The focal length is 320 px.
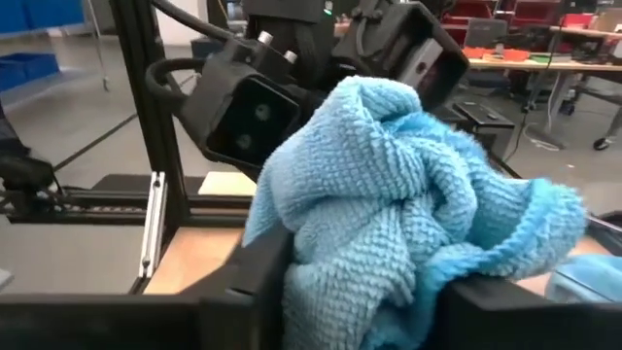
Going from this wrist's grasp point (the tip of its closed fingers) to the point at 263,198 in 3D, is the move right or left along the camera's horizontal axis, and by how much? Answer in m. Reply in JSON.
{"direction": "left", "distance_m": 0.026}

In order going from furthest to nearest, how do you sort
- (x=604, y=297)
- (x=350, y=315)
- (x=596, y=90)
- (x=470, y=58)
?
(x=596, y=90)
(x=470, y=58)
(x=604, y=297)
(x=350, y=315)

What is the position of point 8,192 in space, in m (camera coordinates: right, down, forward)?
(-0.479, 0.026, 0.491)

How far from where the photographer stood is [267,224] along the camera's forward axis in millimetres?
99

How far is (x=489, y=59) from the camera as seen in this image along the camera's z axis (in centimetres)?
251.1

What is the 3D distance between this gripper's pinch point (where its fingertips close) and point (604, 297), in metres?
0.378

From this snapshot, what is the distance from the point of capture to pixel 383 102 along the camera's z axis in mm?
88

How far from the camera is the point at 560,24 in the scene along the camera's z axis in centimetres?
314.4

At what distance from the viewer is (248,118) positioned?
15.8 centimetres

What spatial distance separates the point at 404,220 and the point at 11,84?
14.405ft

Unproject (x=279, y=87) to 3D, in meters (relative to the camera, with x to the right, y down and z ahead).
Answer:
(-0.017, -0.046, 0.162)

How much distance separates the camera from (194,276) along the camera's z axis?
0.440 metres

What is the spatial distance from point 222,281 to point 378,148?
47mm

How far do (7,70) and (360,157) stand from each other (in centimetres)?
438.2

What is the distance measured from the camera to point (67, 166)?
7.631ft

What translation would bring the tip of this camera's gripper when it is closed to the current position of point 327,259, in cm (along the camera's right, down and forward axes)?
(-0.7, 0.2, -3.0)

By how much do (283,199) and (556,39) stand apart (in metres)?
4.207

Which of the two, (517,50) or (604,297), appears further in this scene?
(517,50)

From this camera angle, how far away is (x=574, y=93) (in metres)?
3.339

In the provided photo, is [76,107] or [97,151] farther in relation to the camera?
[76,107]

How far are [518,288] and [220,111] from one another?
13.4cm

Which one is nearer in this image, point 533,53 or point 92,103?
point 533,53

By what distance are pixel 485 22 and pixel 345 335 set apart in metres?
3.697

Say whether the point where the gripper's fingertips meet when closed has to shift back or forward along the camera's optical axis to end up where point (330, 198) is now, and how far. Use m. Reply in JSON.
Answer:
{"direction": "back", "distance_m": 0.023}

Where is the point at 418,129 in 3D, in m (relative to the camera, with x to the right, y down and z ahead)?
(0.030, -0.013, 0.089)

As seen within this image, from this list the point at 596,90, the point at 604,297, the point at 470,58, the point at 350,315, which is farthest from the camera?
the point at 596,90

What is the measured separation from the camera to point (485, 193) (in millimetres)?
78
